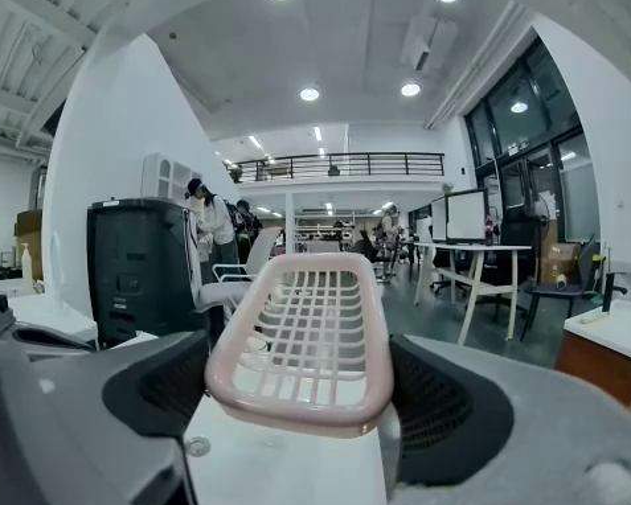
**Question:** Measure the straight-line distance from point 224,82 to point 218,226. Answer in m. Reply in plain English.
**Answer:** They're about 5.38m apart.

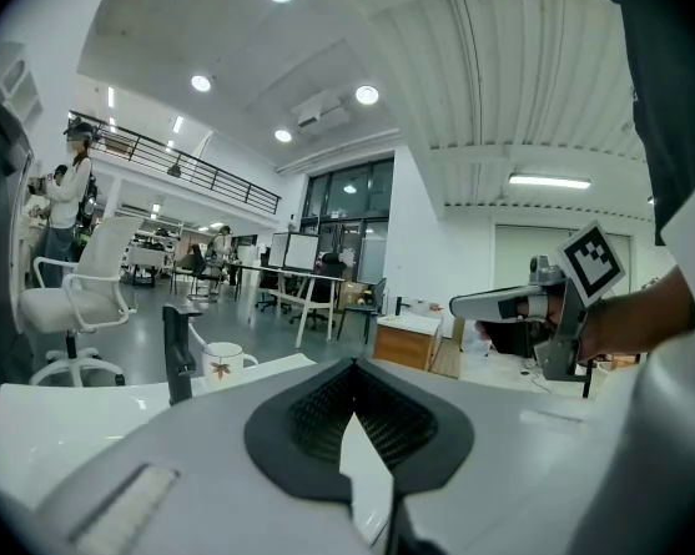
**Question:** Measure the straight-line distance from the mug at pixel 223,361 to point 318,230. Answer in m. Reply in plain English.
**Answer:** They're about 6.03m apart.

